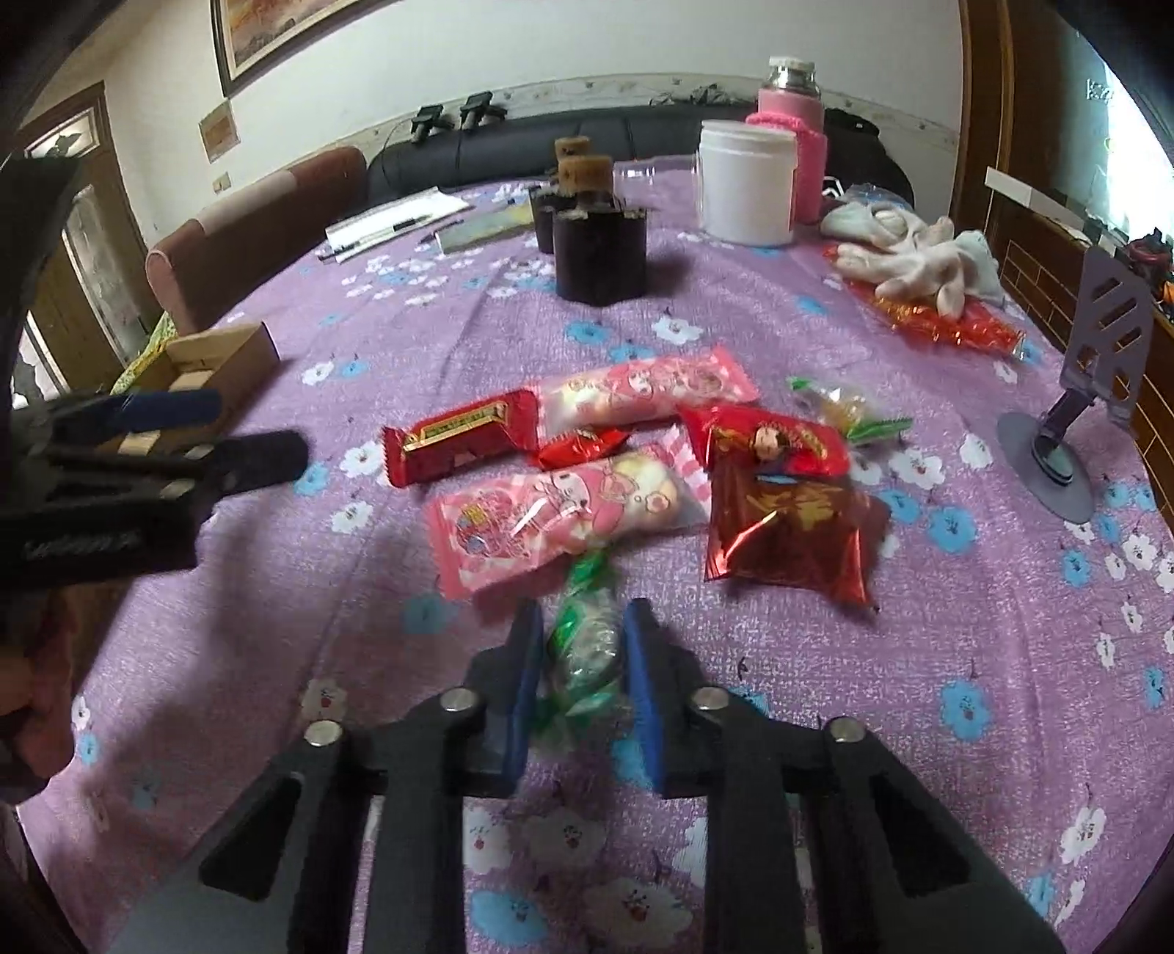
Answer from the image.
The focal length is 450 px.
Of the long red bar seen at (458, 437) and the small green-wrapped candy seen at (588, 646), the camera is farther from the long red bar.
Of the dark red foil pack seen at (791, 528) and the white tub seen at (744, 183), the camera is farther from the white tub.
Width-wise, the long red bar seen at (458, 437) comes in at 2.5 centimetres.
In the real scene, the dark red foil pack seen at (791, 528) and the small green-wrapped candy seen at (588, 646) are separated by 6.6 centimetres, point to point.
